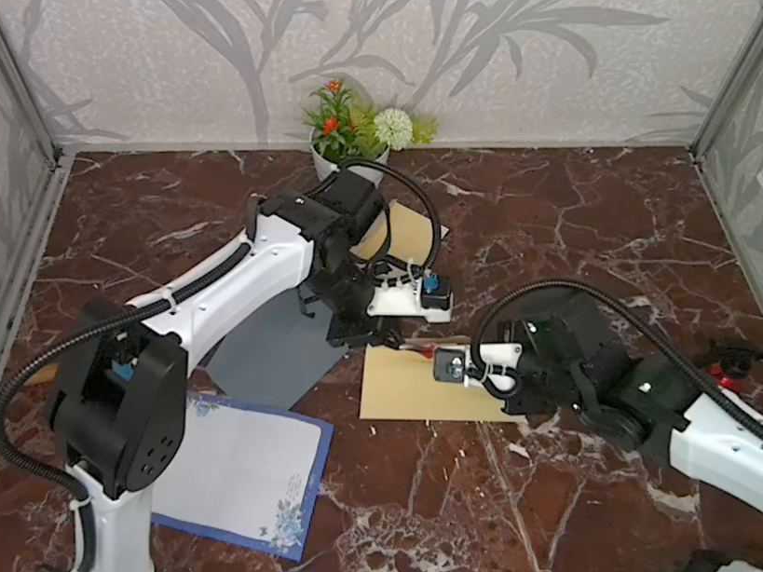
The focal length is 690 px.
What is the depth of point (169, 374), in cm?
48.0
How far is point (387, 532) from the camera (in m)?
0.824
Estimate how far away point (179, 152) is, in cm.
122.6
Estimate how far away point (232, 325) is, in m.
0.577
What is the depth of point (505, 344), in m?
0.725
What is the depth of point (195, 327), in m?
0.520
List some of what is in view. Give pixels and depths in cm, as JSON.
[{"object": "blue floral letter paper", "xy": [251, 476], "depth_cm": 85.9}, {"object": "artificial flower plant", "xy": [339, 122], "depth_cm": 104.4}]
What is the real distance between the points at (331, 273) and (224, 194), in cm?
52.0
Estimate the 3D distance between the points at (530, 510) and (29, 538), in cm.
60.5
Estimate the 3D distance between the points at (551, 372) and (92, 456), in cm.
41.8
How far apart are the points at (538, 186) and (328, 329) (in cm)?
55.5
